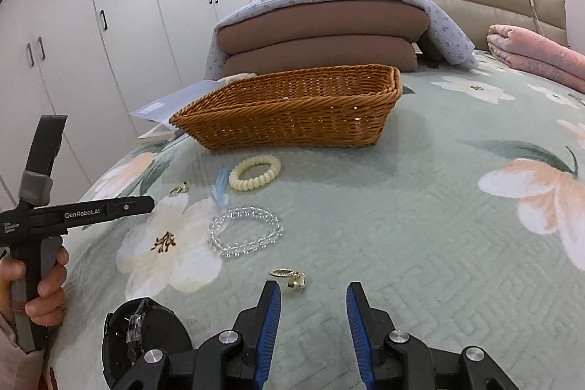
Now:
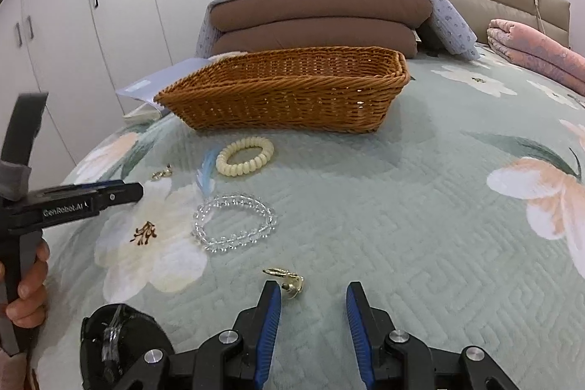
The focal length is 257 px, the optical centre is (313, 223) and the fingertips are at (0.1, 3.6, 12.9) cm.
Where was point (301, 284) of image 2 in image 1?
[304, 280]
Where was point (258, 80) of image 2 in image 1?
[264, 102]
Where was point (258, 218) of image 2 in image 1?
[267, 226]
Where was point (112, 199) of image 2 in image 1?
[126, 208]
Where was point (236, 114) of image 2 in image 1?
[246, 134]
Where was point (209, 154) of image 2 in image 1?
[222, 171]
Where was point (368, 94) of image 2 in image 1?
[364, 110]
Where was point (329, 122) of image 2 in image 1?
[331, 139]
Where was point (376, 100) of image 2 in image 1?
[372, 116]
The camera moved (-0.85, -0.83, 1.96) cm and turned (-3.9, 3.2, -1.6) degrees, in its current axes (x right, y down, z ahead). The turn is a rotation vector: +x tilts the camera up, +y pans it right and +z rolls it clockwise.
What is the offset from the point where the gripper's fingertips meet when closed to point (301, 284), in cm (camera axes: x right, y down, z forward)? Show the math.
Match in image 1: (304, 280)
Lens distortion: small
Corrected for the turn = (304, 280) rotated by (3.9, -3.2, 1.6) degrees = (288, 262)
Shift in y = 262 - 284 = -22 px
Pixels from centre = 262 - 223 = 39 px
Depth = (focal length × move down - pixels from centre × move ahead) / shift = (257 × (-0.83) - 39 × 1.96) / (-22) = (-213.31 - 76.44) / (-22) = -289.75 / (-22) = 13.2 cm
Right of the camera = (x - centre x) × depth / focal length = (301 - 313) × 13.2 / 257 = -0.6 cm
Down from the camera = (y - centre y) × depth / focal length = (284 - 223) × 13.2 / 257 = 3.1 cm
From the fingertips = (right, down, depth) - fingertips = (-0.6, 3.1, 13.2) - (0.1, 3.6, 12.9) = (-0.7, -0.5, 0.3) cm
Would the fingertips close on that exact spot? yes
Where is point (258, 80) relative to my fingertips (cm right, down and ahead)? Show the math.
Match in image 1: (264, 102)
Lens distortion: too large to triangulate
Depth ≈ 20.2 cm
Right of the camera ≈ -5.0 cm
Down from the camera ≈ -13.0 cm
From the fingertips = (right, down, depth) - fingertips = (-5.0, -13.0, 20.2) - (0.1, 3.6, 12.9) = (-5.1, -16.6, 7.3) cm
Would the fingertips close on that exact spot? no
